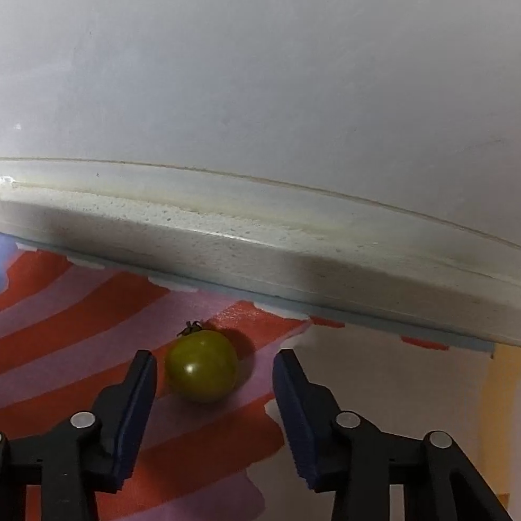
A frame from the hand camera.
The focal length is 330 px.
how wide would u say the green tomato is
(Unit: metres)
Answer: 0.030 m
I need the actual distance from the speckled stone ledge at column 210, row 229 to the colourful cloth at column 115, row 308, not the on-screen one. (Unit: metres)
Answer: 0.061 m
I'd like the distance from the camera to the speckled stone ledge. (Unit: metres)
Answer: 0.130 m
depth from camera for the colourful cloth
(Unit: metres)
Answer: 0.151 m
